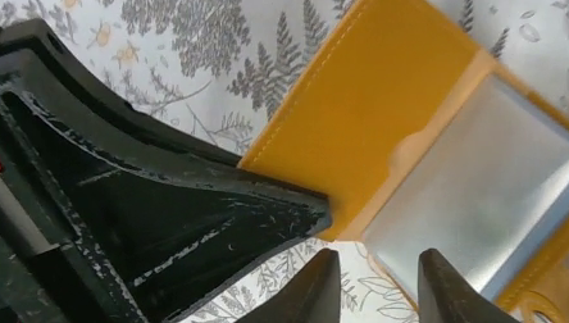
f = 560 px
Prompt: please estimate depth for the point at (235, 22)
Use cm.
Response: 32.7 centimeters

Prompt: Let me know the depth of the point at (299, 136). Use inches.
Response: 8.1 inches

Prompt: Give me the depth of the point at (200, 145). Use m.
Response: 0.211 meters

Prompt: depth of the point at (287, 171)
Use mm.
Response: 214 millimeters

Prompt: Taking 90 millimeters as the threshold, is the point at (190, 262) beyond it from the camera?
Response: yep

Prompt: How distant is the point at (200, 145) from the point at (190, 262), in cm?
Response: 4.3 centimeters

